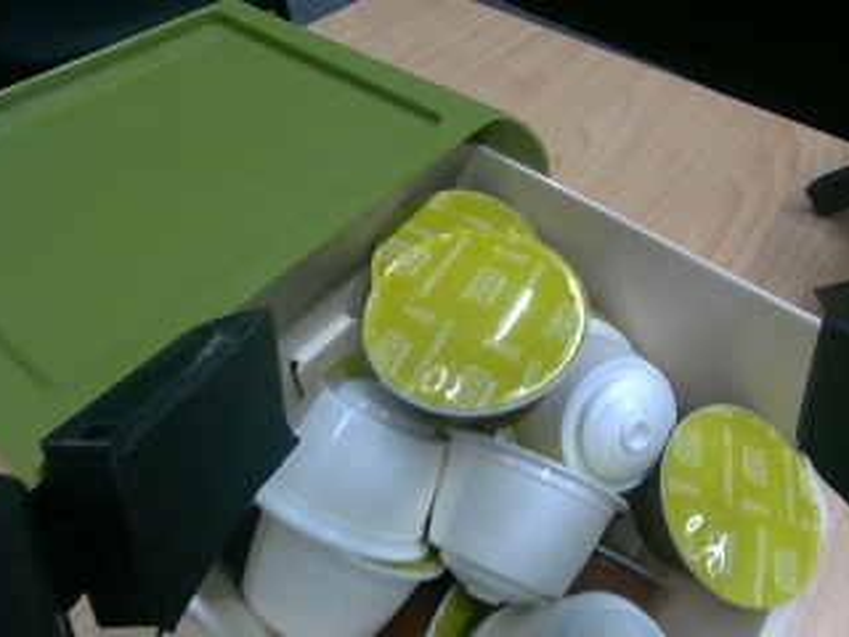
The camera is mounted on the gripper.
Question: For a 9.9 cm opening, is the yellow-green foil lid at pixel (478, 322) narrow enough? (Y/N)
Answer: Y

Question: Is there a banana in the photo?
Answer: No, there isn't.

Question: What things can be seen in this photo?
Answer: Coffee pods, an open box, a green lid, a table, black gripper parts

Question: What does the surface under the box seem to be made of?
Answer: It seems to be made of light wood or a wood-look laminate.

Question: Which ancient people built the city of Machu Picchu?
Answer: The Inca

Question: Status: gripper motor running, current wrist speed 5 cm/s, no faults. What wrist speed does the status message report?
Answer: 5 cm/s

